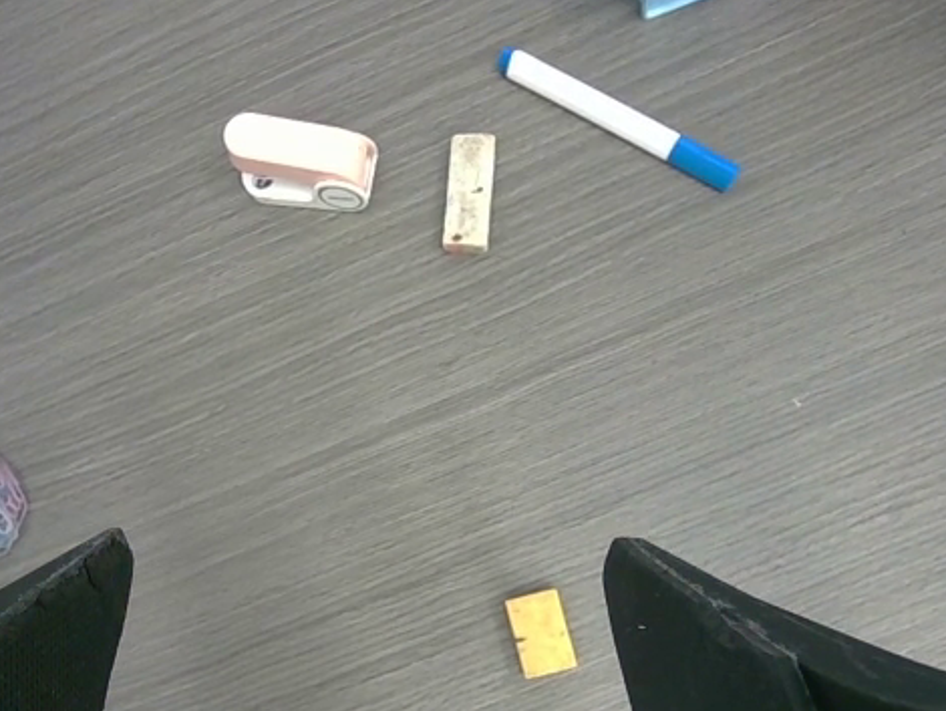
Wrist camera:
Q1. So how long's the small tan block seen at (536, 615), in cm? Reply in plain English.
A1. Along its longest axis, the small tan block seen at (536, 615) measures 3.2 cm.

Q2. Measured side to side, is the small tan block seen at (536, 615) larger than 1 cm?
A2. Yes.

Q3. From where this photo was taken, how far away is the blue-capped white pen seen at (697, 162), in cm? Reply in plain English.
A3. In this image, the depth of the blue-capped white pen seen at (697, 162) is roughly 34.4 cm.

